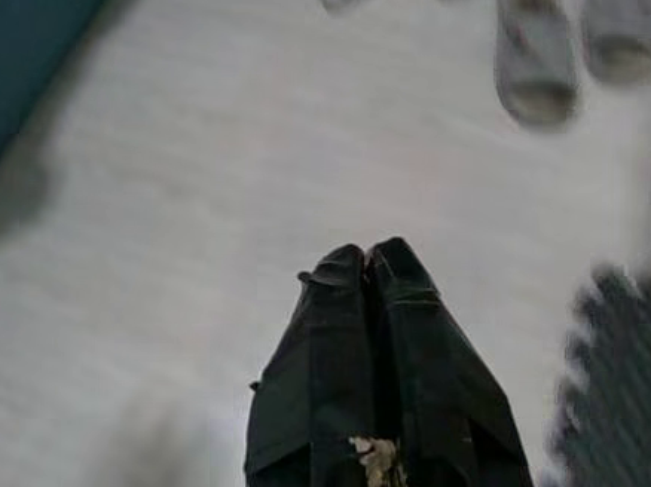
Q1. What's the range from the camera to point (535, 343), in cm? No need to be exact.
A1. 72 cm

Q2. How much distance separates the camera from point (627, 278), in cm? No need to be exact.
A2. 74 cm

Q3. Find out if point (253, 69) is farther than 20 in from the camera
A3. yes

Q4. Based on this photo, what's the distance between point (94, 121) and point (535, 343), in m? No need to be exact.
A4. 0.71 m

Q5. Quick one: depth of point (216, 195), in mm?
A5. 853 mm

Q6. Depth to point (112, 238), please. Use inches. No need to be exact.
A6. 34 in

